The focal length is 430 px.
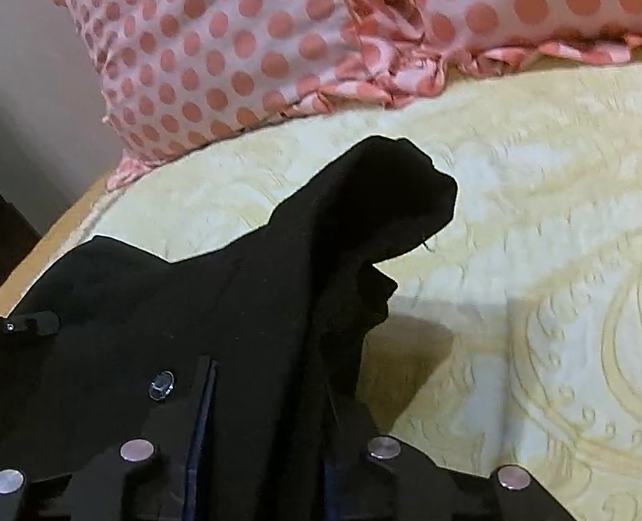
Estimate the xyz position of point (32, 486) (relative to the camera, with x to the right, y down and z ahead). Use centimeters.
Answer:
(-5.3, 4.4, 6.1)

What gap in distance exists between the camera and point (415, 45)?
14.21 inches

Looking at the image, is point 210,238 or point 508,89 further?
point 210,238

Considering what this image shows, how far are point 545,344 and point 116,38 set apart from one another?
22.60 inches

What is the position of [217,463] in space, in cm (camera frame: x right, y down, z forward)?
(-2.1, 4.4, 8.5)

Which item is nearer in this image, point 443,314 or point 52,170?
point 443,314

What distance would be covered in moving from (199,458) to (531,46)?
0.35 metres

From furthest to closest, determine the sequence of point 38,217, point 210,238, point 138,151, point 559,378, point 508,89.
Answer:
point 38,217 → point 138,151 → point 210,238 → point 508,89 → point 559,378

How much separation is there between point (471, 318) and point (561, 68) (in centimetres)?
22.9

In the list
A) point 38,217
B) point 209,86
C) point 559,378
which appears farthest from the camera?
point 38,217

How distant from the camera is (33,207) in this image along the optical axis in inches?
43.66

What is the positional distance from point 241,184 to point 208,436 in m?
0.31

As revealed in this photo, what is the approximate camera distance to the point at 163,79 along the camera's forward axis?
1.532 ft

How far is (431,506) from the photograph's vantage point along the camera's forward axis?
6.5 cm

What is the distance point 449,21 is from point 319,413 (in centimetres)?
34.2

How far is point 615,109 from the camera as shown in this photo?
0.21m

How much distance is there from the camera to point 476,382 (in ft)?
0.48

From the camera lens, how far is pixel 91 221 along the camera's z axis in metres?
0.56

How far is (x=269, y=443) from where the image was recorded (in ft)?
0.29

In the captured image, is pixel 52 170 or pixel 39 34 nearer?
pixel 39 34

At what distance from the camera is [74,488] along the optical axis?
62 mm

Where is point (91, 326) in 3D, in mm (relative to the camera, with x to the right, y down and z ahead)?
(-150, 44, 256)

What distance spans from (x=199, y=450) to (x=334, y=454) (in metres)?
0.03
